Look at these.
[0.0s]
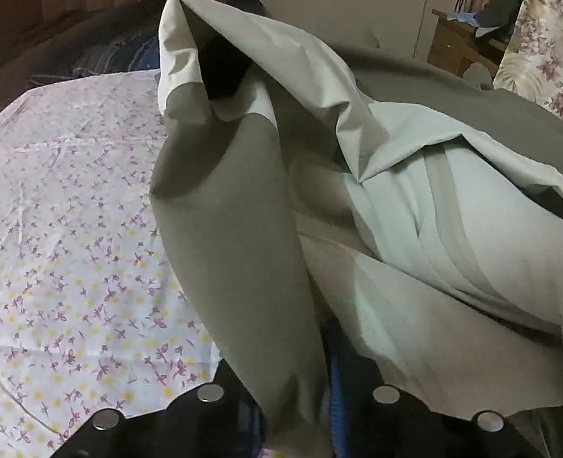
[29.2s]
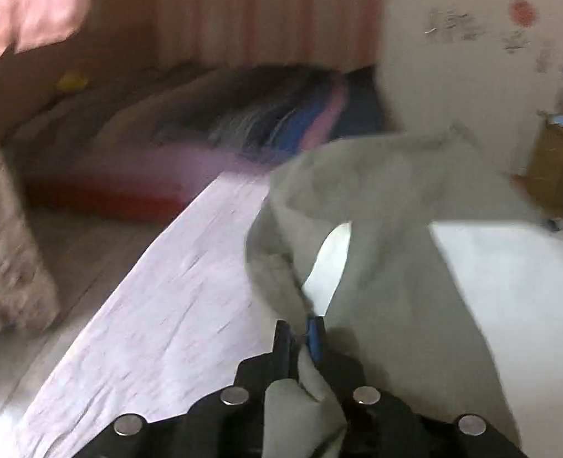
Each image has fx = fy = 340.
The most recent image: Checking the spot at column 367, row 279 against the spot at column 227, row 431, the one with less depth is the spot at column 227, row 431.
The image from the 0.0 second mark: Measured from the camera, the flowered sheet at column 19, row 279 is 154mm away.
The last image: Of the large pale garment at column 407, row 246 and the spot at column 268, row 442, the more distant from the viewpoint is the large pale garment at column 407, row 246.
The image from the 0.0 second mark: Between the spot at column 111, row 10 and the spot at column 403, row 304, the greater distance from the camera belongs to the spot at column 111, row 10.
